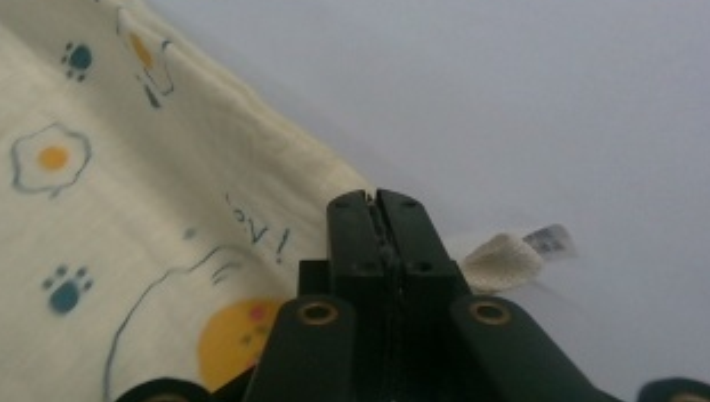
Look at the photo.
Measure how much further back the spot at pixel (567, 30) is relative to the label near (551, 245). ~0.056 metres
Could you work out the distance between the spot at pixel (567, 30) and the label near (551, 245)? ~0.112 metres
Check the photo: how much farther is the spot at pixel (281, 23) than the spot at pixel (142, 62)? ~0.047 metres
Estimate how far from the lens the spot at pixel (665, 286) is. ~0.172 metres
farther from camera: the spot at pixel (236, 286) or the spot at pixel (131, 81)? the spot at pixel (131, 81)
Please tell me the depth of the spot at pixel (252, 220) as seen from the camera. ~0.160 metres
